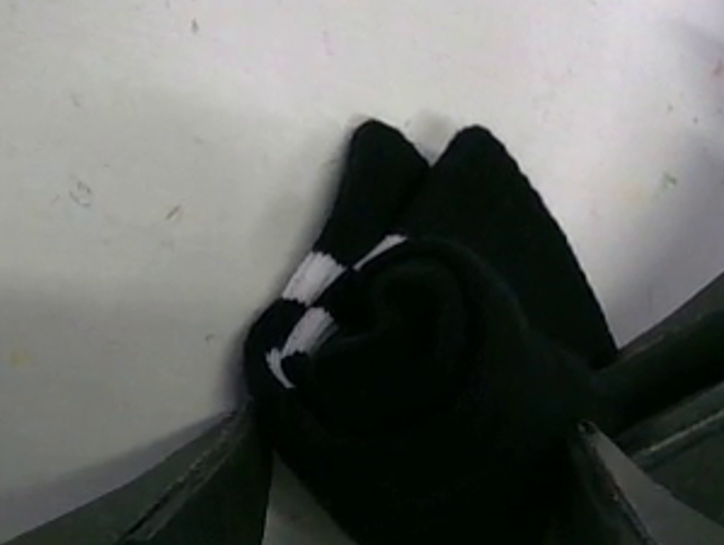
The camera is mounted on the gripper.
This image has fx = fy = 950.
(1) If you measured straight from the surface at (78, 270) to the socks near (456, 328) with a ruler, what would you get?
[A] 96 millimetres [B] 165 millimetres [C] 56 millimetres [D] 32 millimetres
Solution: [C]
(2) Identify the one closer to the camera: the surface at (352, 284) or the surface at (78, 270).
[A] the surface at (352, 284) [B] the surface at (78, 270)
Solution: [B]
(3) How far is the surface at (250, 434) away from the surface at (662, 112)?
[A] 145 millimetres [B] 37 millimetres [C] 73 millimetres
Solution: [A]
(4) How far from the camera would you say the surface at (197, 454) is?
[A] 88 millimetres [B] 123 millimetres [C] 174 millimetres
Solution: [B]
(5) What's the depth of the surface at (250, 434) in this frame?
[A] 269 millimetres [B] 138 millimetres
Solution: [B]
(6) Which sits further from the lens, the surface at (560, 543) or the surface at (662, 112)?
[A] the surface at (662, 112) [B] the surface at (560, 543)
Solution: [A]
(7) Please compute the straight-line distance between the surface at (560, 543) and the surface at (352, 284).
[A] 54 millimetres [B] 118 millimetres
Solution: [A]
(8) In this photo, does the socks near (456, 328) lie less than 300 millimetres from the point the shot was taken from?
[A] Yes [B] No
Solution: [A]
